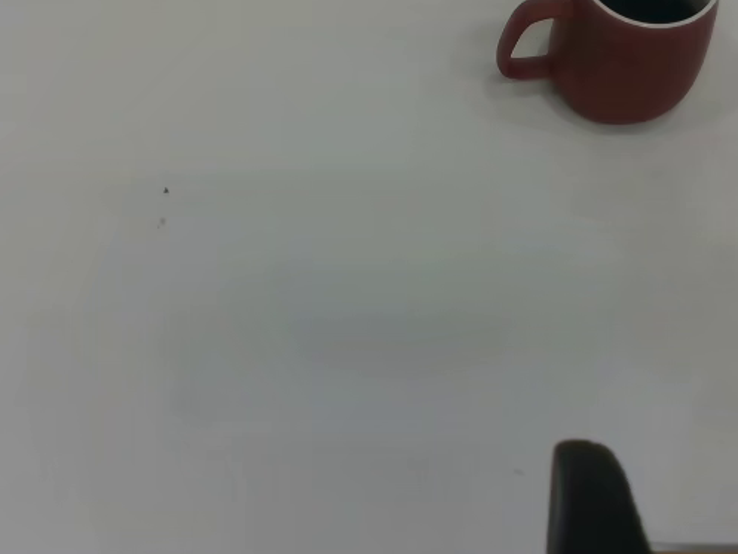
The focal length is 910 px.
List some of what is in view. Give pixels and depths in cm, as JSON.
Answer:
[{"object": "red cup", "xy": [628, 36], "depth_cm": 49.7}]

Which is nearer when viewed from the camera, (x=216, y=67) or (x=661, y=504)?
(x=661, y=504)

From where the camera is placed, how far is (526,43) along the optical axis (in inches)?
23.77

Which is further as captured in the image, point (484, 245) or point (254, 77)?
point (254, 77)

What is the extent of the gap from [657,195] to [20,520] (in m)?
0.399

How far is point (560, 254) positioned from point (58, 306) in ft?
0.956

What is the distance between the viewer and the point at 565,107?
1.898 feet

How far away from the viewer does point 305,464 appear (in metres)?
0.483

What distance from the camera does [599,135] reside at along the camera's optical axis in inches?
22.35

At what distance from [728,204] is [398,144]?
0.204m

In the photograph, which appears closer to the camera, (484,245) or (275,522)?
(275,522)

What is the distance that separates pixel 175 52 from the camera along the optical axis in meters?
0.616

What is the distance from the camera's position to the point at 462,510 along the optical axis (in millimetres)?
466

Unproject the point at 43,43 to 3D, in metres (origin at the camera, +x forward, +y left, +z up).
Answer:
(0.625, 0.215, 0.154)

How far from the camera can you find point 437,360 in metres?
0.505

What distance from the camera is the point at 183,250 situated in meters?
0.547

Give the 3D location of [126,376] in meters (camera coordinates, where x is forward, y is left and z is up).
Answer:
(0.512, 0.133, -0.055)

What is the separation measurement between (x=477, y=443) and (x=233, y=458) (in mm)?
130
